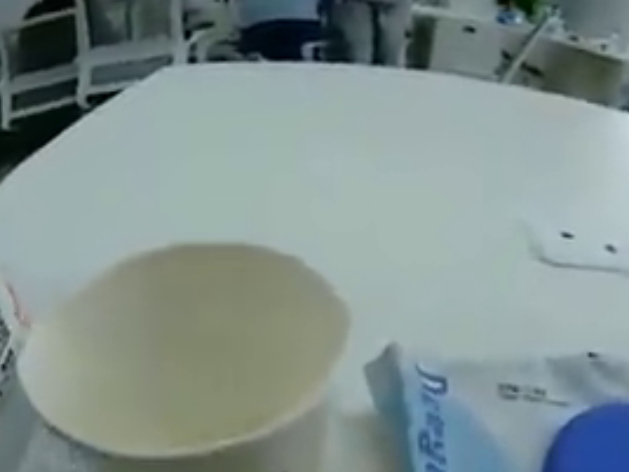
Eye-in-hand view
Along the viewing direction, how far away is point [604, 50]?
Answer:
265.8 centimeters
Along the viewing direction, how far away is the paper cup seen at [191, 409]?
Answer:
13.8 centimeters
Along the viewing direction, how far away is the broad white bench seen at [386, 186]?
Answer:
36.7 centimeters
Along the viewing direction, how far away is point [158, 275]?
Answer:
12.8 centimeters
Along the viewing direction, how far away is point [41, 388]?
Answer:
9.0 centimeters
Along the viewing direction, how far away is point [334, 261]?
Answer:
27.6 centimeters
